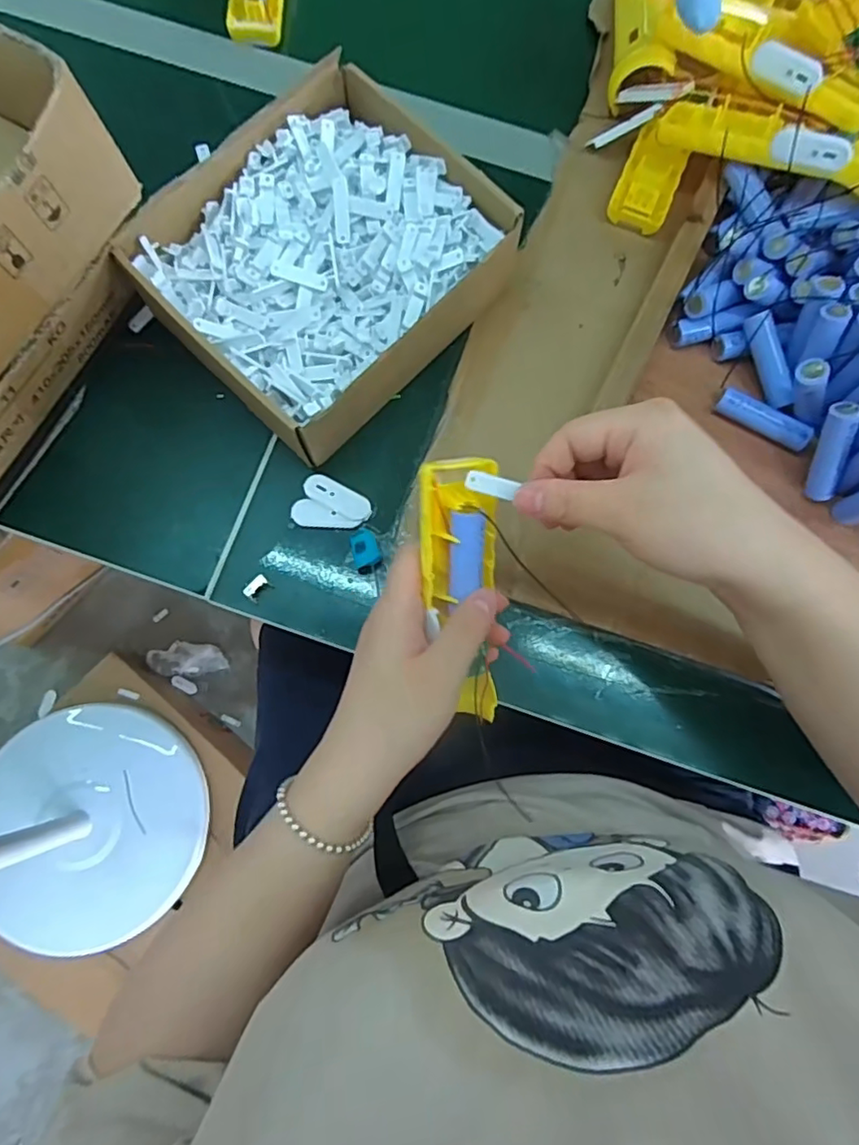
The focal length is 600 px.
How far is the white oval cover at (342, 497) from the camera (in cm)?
41.7
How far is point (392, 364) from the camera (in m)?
0.38
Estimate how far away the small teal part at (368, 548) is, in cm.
40.7
